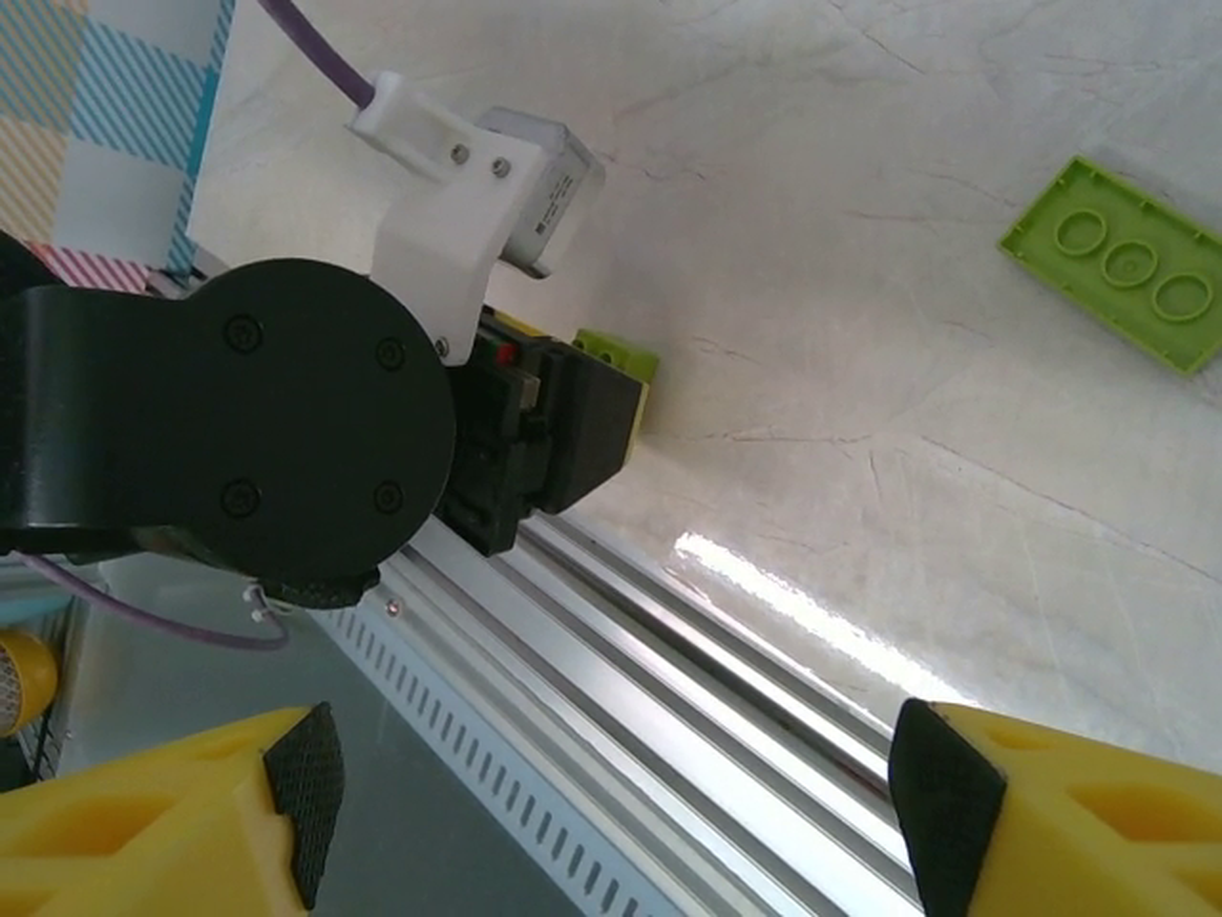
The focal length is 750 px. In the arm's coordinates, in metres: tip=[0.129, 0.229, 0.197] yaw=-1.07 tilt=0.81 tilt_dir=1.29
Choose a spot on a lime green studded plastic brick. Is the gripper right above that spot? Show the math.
Lime green studded plastic brick: pixel (1138, 266)
Spot straight below the gripper: (962, 601)
Error right in the picture ~ 0.053 m
Error up in the picture ~ 0.096 m
Picture right, in the arm's axes = (cos(yaw), sin(yaw)) = (cos(-1.07), sin(-1.07)) = (0.480, -0.877)
Picture up, in the arm's axes = (-sin(yaw), cos(yaw)) = (0.877, 0.480)
Move = error right * picture right + error up * picture up = 0.053 * (0.480, -0.877) + 0.096 * (0.877, 0.480) = (0.110, 0.000) m
Target = tip + move = (0.129, 0.229) + (0.110, 0.000) = (0.239, 0.229) m
Distance to move = sqrt(0.110**2 + 0.000**2) = 0.110 m
Lined up (within 0.02 m)? 0.110 >= 0.02, so no
